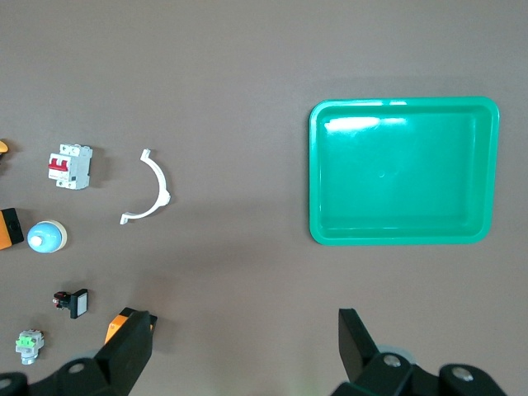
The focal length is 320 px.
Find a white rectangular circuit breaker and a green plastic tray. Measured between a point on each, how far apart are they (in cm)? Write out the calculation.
White rectangular circuit breaker: pixel (68, 167), depth ≈ 55.0 cm
Green plastic tray: pixel (402, 168), depth ≈ 59.4 cm
Gap across the image ≈ 59.6 cm
Depth gap = 59.4 − 55.0 = 4.4 cm
Straight-line distance = √(gap across the image² + depth gap²) = √(59.6² + 4.4²) = 59.8 cm
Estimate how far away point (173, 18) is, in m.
0.567
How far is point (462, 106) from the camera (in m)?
0.553
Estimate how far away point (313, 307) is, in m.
0.641
